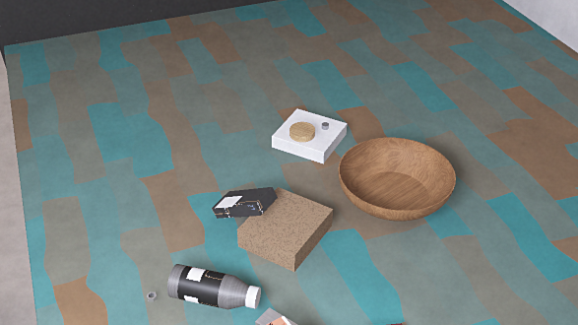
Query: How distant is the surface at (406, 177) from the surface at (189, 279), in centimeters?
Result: 43.4
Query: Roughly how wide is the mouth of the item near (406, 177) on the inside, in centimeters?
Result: 18.4
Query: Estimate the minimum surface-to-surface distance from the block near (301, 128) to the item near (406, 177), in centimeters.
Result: 5.1
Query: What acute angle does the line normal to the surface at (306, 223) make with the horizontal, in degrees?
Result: 90
